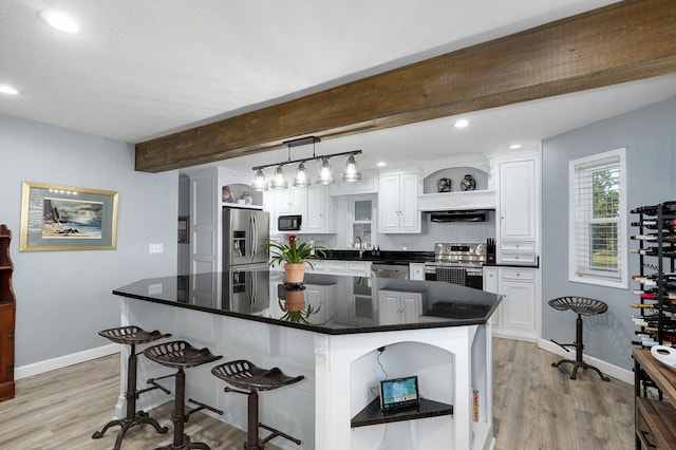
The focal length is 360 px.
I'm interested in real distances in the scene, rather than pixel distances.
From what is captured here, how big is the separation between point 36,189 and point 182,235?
2.70 metres

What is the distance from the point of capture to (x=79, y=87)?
2.61 metres

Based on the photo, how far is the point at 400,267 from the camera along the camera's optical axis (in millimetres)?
5145

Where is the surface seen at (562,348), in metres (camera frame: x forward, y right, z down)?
(3.72, 2.35, 1.29)

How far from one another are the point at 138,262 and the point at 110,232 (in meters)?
0.47

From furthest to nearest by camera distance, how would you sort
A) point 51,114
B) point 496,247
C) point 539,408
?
point 496,247, point 51,114, point 539,408

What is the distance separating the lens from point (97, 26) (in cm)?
187

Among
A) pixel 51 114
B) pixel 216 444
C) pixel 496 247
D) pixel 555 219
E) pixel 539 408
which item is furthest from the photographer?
pixel 496 247

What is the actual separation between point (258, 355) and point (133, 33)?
1982mm

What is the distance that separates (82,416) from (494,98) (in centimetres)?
352

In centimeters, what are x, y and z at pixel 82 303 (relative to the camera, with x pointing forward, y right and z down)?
(375, -269, 83)

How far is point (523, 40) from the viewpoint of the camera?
188cm

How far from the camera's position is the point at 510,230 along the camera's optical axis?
4.51 m

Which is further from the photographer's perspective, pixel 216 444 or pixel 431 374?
pixel 216 444

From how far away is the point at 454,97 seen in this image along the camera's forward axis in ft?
6.84

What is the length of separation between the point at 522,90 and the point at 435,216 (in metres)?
3.44

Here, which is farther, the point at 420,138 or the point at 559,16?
the point at 420,138

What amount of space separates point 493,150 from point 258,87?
3165mm

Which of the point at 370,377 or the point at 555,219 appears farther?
the point at 555,219

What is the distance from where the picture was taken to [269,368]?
7.20 ft

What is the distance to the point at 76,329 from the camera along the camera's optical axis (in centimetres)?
369

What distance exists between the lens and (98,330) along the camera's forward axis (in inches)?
152

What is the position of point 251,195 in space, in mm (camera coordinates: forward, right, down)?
(6426, -1558, -526)
